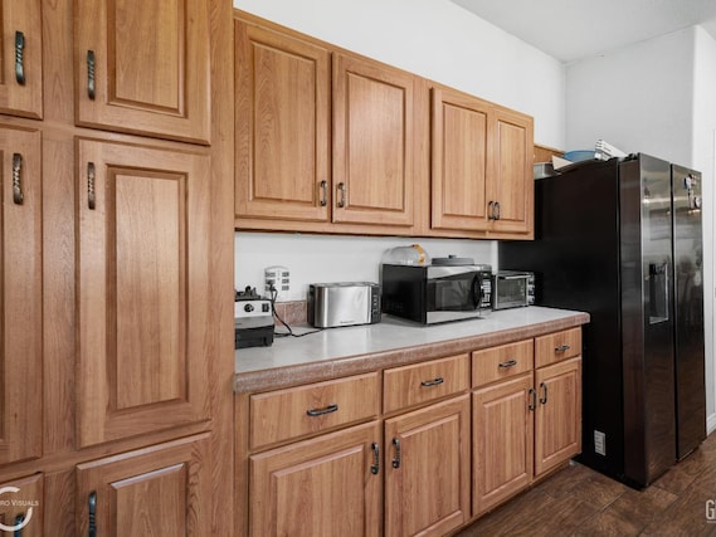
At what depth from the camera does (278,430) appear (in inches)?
49.2

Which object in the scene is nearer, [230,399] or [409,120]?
[230,399]

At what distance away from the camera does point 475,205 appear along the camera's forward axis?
7.30 feet

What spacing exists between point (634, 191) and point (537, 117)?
1.23 meters

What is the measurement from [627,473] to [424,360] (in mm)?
1554

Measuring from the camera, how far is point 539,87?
316 centimetres

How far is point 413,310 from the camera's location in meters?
1.99

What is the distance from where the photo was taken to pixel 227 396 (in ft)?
3.82

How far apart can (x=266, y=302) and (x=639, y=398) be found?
205 cm

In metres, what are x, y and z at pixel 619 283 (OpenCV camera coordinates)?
(1.43, 0.08, 2.24)

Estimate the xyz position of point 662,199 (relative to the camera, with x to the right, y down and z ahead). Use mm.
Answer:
(1722, -391, 2316)

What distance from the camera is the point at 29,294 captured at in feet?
2.97

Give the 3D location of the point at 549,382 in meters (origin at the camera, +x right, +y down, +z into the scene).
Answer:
(0.99, 0.60, 2.12)

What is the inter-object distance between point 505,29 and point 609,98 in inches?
39.3

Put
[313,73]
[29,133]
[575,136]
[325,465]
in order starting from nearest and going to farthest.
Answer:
[29,133], [325,465], [313,73], [575,136]

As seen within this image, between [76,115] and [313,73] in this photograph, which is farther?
[313,73]

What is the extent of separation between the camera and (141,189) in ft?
3.38

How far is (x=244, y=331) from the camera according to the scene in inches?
58.7

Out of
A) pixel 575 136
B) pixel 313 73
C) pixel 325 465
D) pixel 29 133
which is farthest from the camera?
pixel 575 136

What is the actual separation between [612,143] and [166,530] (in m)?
3.58

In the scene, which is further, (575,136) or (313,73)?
(575,136)

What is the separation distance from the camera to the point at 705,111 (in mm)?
2866

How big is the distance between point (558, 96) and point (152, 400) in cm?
360
